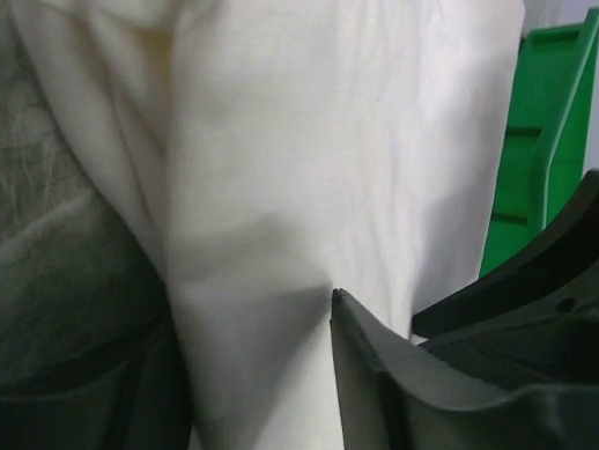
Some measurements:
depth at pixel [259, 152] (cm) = 12.4
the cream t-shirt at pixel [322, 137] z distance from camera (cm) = 14.5
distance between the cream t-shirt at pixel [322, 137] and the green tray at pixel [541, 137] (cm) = 25.8
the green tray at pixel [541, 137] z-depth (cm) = 33.6
